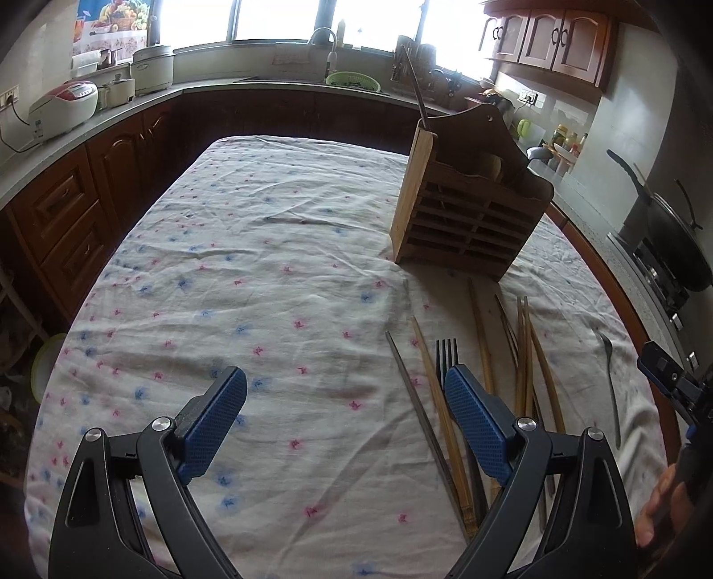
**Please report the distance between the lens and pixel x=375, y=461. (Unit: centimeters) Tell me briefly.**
The range from the camera to pixel x=375, y=461 is 15.1 centimeters.

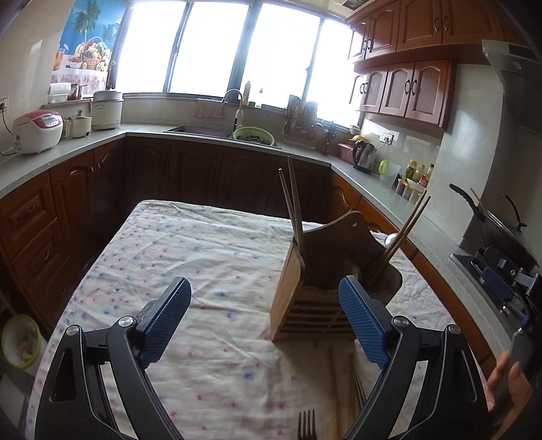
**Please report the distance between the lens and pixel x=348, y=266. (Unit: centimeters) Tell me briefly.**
The range from the camera to pixel x=348, y=266 is 24.2 centimeters.

